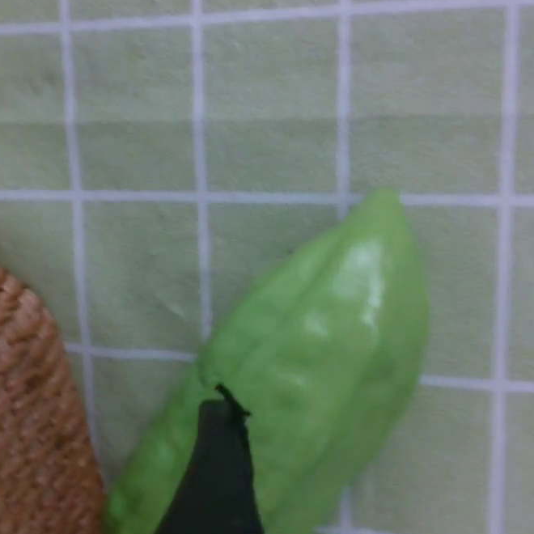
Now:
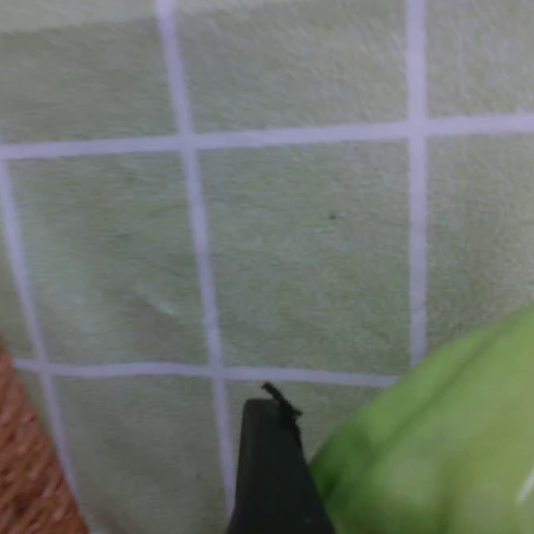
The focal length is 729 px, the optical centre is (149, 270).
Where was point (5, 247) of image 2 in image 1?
[72, 260]
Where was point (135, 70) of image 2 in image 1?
[173, 150]
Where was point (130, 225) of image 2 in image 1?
[158, 250]
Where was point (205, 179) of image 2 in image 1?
[210, 222]
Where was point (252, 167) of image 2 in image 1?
[240, 217]
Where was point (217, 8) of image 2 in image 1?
[226, 117]
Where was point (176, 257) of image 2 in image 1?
[187, 275]
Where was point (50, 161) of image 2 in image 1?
[111, 203]
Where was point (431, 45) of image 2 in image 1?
[352, 150]
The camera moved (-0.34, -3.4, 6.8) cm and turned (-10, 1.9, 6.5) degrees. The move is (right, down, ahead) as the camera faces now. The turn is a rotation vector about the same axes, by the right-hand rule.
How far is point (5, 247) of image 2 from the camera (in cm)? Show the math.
In image 1: (72, 260)
Lens distortion: small
Corrected for the turn = (72, 260) rotated by (10, -1.9, -6.5) degrees = (38, 142)
Shift in y = 142 − 247 = -105 px
Pixels from centre = 142 − 270 = -128 px
Depth = (focal length × move down − pixels from centre × move ahead) ÷ shift = (729 × (-3.4) − (-128) × 6.8) ÷ (-105) = (-2478.6 − (-870.4)) ÷ (-105) = -1608.2 ÷ (-105) = 15.3 cm
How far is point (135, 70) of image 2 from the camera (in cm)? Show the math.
In image 1: (173, 150)
Lens distortion: small
Corrected for the turn = (173, 150) rotated by (10, -1.9, -6.5) degrees = (128, 14)
Shift in y = 14 − 70 = -56 px
Pixels from centre = 14 − 270 = -256 px
Depth = (focal length × move down − pixels from centre × move ahead) ÷ shift = (729 × (-3.4) − (-256) × 6.8) ÷ (-56) = (-2478.6 − (-1740.8)) ÷ (-56) = -737.8 ÷ (-56) = 13.2 cm
